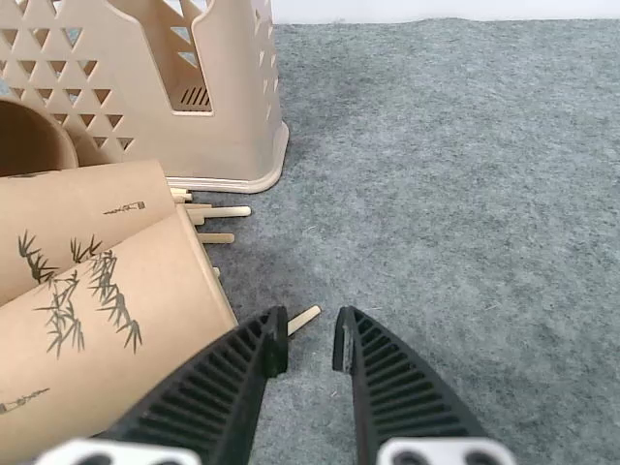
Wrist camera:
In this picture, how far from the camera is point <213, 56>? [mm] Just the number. 202
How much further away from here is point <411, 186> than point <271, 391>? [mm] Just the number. 75
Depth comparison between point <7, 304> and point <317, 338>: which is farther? point <317, 338>
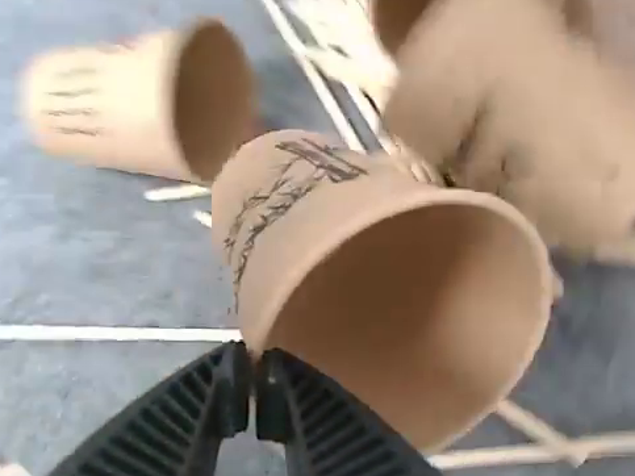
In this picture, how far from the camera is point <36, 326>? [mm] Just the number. 294
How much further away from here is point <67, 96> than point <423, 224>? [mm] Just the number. 101
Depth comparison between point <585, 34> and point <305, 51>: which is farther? point <305, 51>
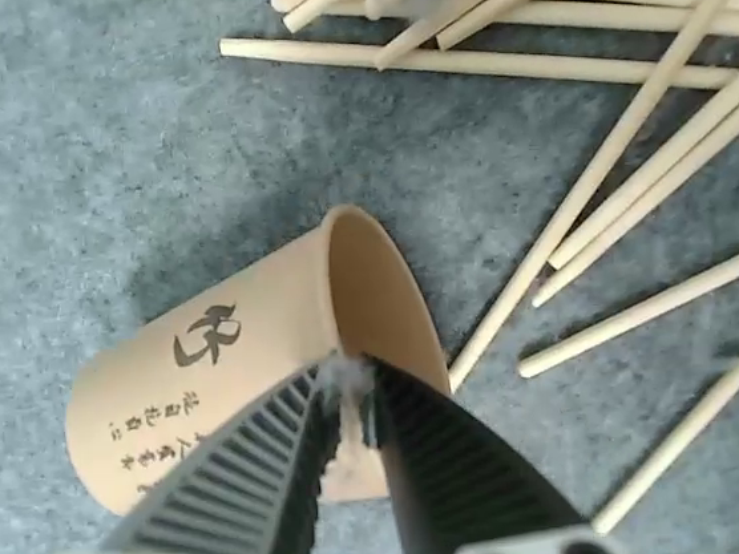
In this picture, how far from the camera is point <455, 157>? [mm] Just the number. 174
